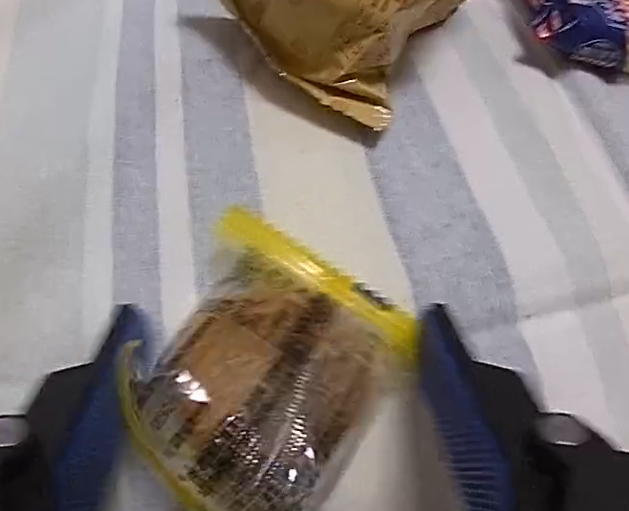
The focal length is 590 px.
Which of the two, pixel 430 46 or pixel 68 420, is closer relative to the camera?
pixel 68 420

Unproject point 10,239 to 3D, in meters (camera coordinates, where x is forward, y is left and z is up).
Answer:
(0.136, 0.077, 0.002)

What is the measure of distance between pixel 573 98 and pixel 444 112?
0.175 ft

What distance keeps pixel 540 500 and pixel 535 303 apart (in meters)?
0.081

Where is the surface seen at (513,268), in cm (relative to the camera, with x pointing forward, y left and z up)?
(15.0, -5.3, -0.4)

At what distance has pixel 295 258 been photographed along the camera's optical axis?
0.403 feet

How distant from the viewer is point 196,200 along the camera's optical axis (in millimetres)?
150

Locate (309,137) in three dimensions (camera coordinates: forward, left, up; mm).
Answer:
(166, 1, 34)

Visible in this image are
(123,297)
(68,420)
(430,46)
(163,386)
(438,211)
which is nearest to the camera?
(68,420)

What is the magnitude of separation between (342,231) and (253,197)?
0.025 metres

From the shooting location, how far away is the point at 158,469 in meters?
0.110

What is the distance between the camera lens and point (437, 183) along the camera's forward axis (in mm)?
163

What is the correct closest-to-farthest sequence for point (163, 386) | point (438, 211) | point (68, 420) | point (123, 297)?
point (68, 420)
point (163, 386)
point (123, 297)
point (438, 211)

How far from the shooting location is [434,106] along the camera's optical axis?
17.8 cm

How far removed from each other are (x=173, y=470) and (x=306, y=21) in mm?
118

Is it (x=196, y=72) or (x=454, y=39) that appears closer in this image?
(x=196, y=72)

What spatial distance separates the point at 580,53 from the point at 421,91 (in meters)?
0.065

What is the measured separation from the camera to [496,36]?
202 mm

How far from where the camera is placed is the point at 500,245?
0.154m

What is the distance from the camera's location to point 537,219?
0.160m

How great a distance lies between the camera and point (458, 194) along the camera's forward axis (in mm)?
161

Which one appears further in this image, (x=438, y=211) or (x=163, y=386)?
(x=438, y=211)
